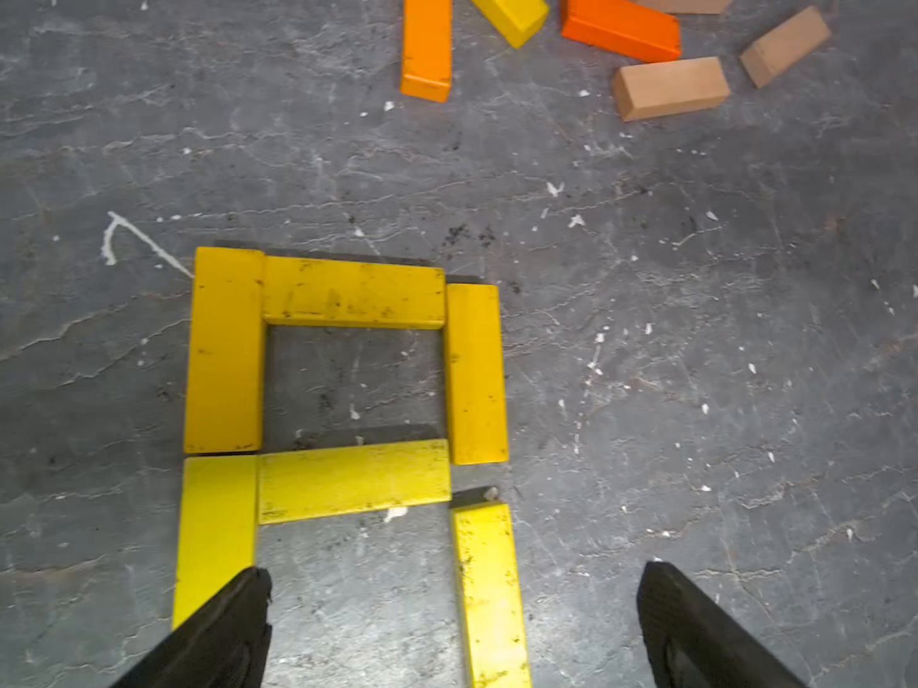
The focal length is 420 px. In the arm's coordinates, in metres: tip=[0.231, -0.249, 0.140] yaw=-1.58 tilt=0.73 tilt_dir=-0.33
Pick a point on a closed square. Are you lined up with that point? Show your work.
Closed square: pixel (352, 365)
Where the gripper would land, going straight down: (388, 522)
Error right in the picture ≈ -0.022 m
Error up in the picture ≈ 0.074 m
Picture right, in the arm's axes = (cos(yaw), sin(yaw)) = (cos(-1.58), sin(-1.58)) = (-0.009, -1.000)
Picture up, in the arm's axes = (-sin(yaw), cos(yaw)) = (1.000, -0.009)
Move = error right × picture right + error up × picture up = -0.022 × (-0.009, -1.000) + 0.074 × (1.000, -0.009) = (0.074, 0.021) m
Target = tip + move = (0.231, -0.249) + (0.074, 0.021) = (0.305, -0.228) m
Length of the move = √(0.074² + 0.021²) = 0.077 m
Lined up (within 0.02 m)? 0.077 ≥ 0.02, so no
